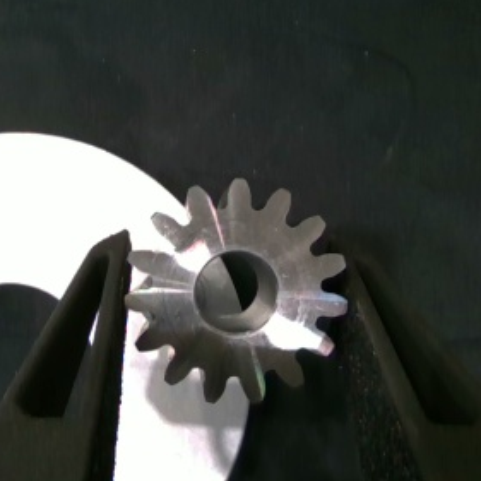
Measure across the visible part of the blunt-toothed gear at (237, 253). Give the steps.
Physical size ~ 3.9 cm
Edges: (237, 180), (237, 375)
Size in pixels = 375 - 180 = 195 px
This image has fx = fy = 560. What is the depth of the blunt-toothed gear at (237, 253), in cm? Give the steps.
Distance from the camera = focal length * physical size / size in pixels = 560 * 3.9 / 195 = 11.2 cm
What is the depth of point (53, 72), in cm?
16.7
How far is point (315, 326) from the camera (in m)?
0.110
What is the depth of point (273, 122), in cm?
16.0
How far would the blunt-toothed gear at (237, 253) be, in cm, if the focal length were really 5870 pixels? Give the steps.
Distance from the camera = focal length * physical size / size in pixels = 5870 * 3.9 / 195 = 117.4 cm
